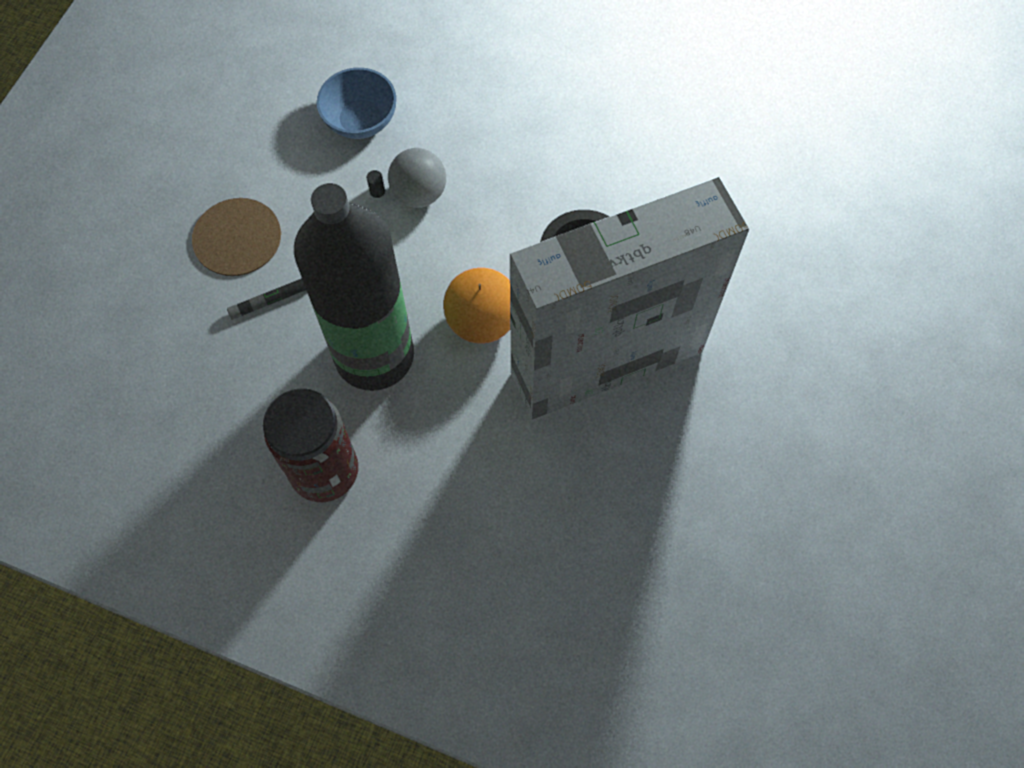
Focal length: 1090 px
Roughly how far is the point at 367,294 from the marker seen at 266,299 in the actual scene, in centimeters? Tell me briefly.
I'd say 26.3 cm.
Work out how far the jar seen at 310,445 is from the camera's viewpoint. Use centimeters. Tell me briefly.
Its depth is about 99.4 cm.
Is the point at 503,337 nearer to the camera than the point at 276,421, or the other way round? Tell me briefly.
Pretty sure it's the point at 276,421.
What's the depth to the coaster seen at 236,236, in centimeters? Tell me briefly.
The depth is 124.0 cm.
